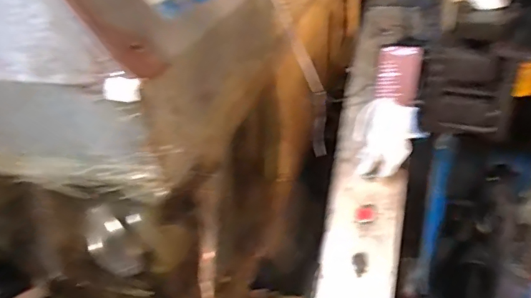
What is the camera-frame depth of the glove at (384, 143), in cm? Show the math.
Opposite edges: (385, 98), (385, 177)
Physical size across the view ~ 13.0 cm
Apparent size = 177 - 98 = 79 px
Focal length ~ 480 px
Distance from the camera = focal length * physical size / apparent size = 480 * 13.0 / 79 = 79.0 cm
